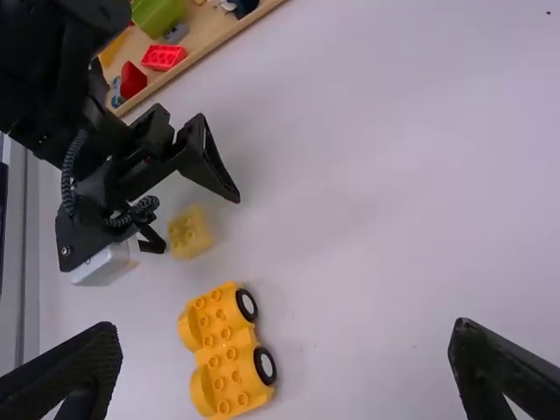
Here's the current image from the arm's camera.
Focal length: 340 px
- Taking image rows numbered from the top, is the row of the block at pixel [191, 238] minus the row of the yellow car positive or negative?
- negative
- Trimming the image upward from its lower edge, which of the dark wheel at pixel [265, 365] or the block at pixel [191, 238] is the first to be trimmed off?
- the dark wheel
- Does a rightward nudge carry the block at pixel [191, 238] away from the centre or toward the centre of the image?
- toward the centre
